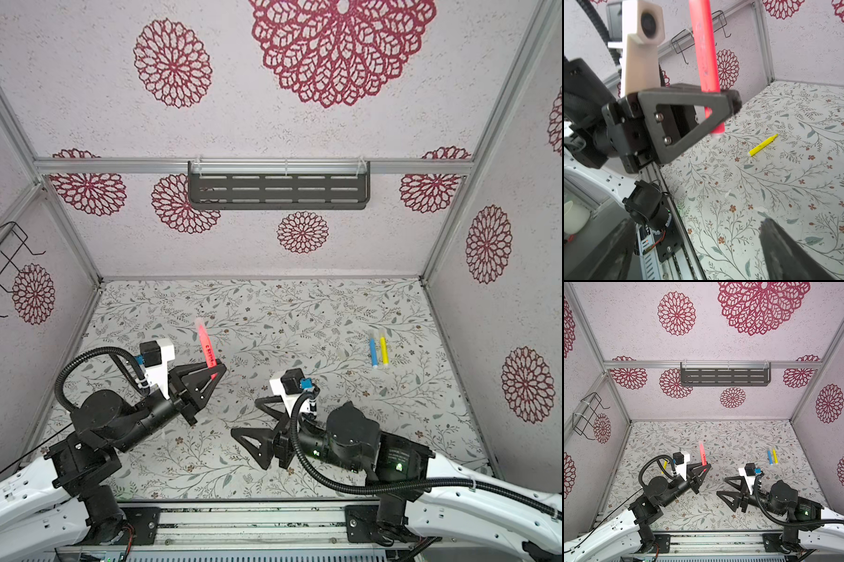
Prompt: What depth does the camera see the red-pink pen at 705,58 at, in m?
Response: 0.116

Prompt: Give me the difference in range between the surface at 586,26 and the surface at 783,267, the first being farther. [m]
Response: 0.404

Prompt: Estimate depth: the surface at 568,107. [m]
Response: 0.172

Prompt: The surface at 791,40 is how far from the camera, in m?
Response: 0.695

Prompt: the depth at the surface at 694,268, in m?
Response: 0.370

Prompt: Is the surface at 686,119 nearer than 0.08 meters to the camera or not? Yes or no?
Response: no

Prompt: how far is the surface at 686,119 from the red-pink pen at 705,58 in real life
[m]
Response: 0.063

